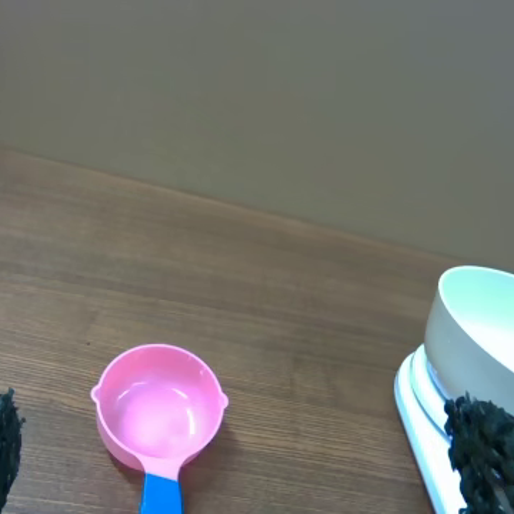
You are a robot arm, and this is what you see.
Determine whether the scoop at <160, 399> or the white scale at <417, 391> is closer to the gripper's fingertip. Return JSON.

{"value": "scoop"}

